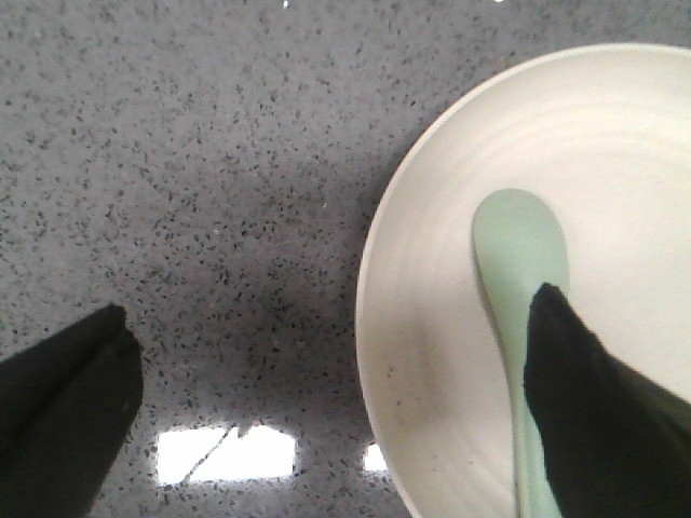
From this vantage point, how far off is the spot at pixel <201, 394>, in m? 0.210 m
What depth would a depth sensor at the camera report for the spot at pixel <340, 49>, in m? 0.240 m
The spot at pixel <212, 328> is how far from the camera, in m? 0.215 m
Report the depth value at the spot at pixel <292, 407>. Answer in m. 0.210 m
